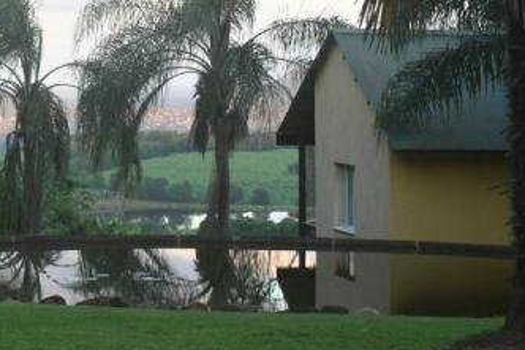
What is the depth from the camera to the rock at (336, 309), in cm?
1389.8
